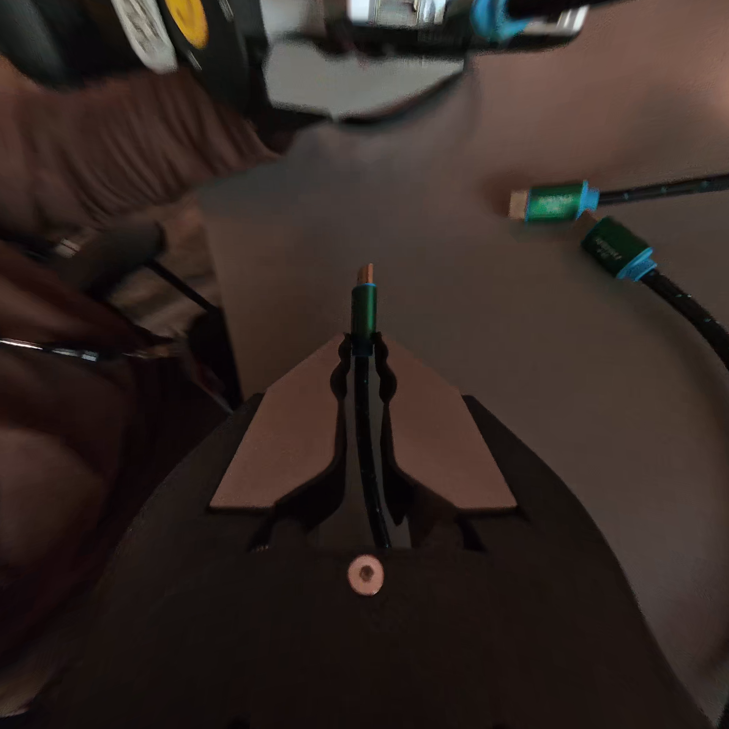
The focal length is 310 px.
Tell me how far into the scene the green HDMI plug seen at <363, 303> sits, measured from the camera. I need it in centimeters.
about 13.7 cm

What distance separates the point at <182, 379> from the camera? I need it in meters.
about 0.321 m

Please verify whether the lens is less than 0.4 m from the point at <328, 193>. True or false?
true

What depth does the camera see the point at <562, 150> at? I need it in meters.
about 0.194 m

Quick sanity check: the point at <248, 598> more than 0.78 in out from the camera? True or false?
true

